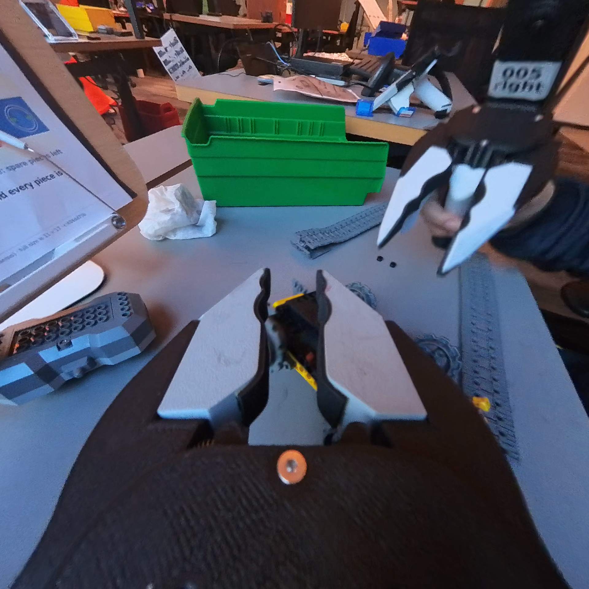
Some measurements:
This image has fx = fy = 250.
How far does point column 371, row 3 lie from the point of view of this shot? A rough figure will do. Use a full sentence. Point column 371, row 3 appears at a camera distance of 2.32 m.
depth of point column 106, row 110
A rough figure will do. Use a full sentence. Looking through the camera, point column 106, row 110 is about 2.58 m away.
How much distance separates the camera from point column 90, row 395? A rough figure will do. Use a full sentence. The image puts point column 90, row 395 at a depth of 0.19 m.
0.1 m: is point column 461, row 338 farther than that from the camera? Yes
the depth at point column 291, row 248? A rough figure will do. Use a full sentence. The camera sees point column 291, row 248 at a depth of 0.34 m.
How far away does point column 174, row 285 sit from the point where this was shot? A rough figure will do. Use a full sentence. Point column 174, row 285 lies at roughly 0.28 m from the camera.
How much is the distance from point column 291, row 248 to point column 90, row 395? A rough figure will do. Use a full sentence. The distance of point column 291, row 248 from point column 90, row 395 is about 0.26 m.
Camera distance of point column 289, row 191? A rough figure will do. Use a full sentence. From the viewpoint of this photo, point column 289, row 191 is 0.39 m away.
